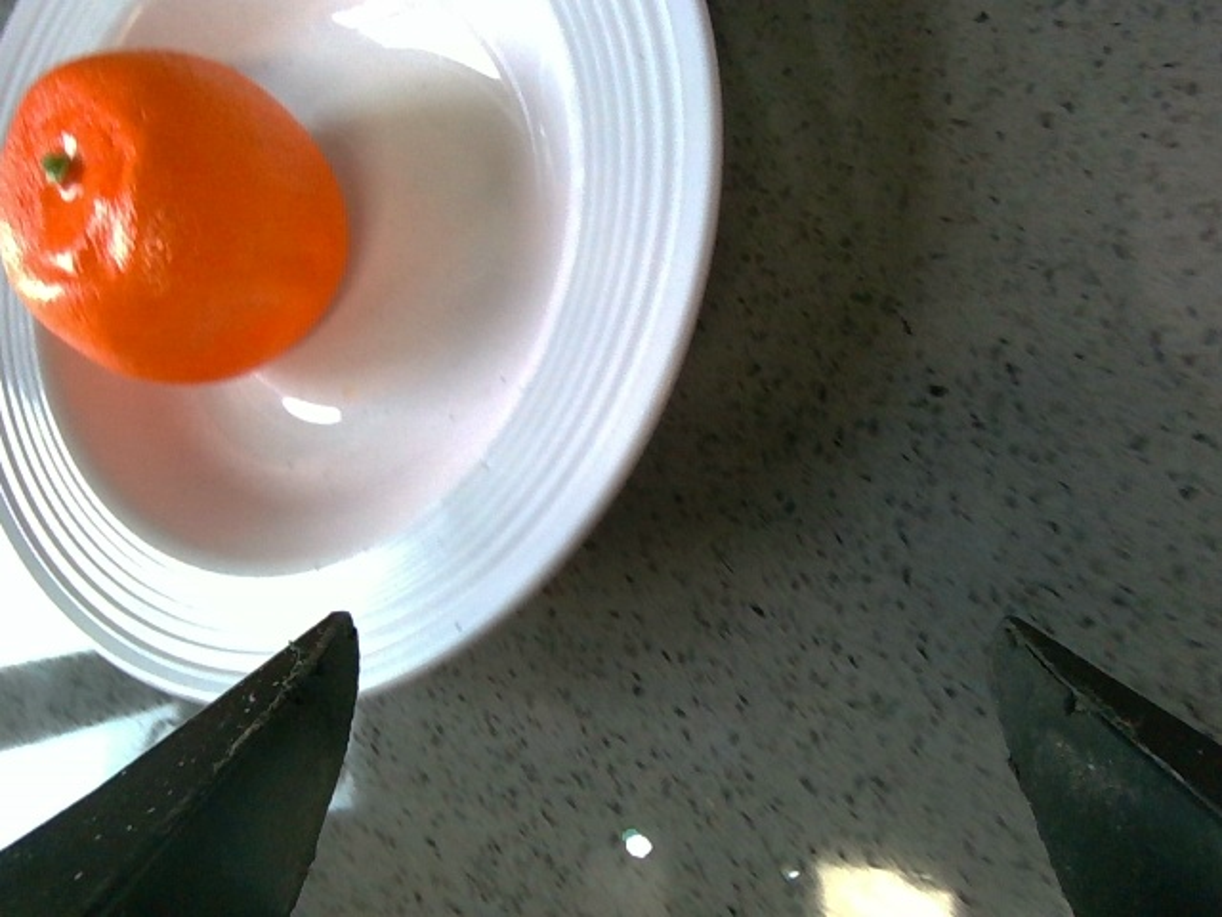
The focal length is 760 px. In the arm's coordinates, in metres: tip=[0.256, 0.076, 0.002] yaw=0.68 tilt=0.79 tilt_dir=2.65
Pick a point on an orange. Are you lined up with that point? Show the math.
Orange: at (174, 214)
Spot straight below the gripper: (759, 628)
Offset right in the picture ≈ -0.101 m
Offset up in the picture ≈ 0.079 m
Picture right, in the arm's axes = (cos(yaw), sin(yaw)) = (cos(0.68), sin(0.68)) = (0.778, 0.629)
Picture up, in the arm's axes = (-sin(yaw), cos(yaw)) = (-0.629, 0.778)
Move = offset right · picture right + offset up · picture up = -0.101 · (0.778, 0.629) + 0.079 · (-0.629, 0.778) = (-0.128, -0.002) m
Goal = tip + move = (0.256, 0.076) + (-0.128, -0.002) = (0.128, 0.074) m
Length of the move = √((-0.128)² + (-0.002)²) = 0.128 m
Lined up (within 0.02 m)? 0.128 ≥ 0.02, so no
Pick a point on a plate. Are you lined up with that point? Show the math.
Plate: at (640, 287)
Spot straight below the gripper: (759, 628)
Offset right in the picture ≈ -0.012 m
Offset up in the picture ≈ 0.060 m
Picture right, in the arm's axes = (cos(yaw), sin(yaw)) = (cos(0.68), sin(0.68)) = (0.778, 0.629)
Picture up, in the arm's axes = (-sin(yaw), cos(yaw)) = (-0.629, 0.778)
Move = offset right · picture right + offset up · picture up = -0.012 · (0.778, 0.629) + 0.060 · (-0.629, 0.778) = (-0.047, 0.039) m
Goal = tip + move = (0.256, 0.076) + (-0.047, 0.039) = (0.209, 0.115) m
Length of the move = √((-0.047)² + 0.039²) = 0.061 m
Lined up (within 0.02 m)? 0.061 ≥ 0.02, so no
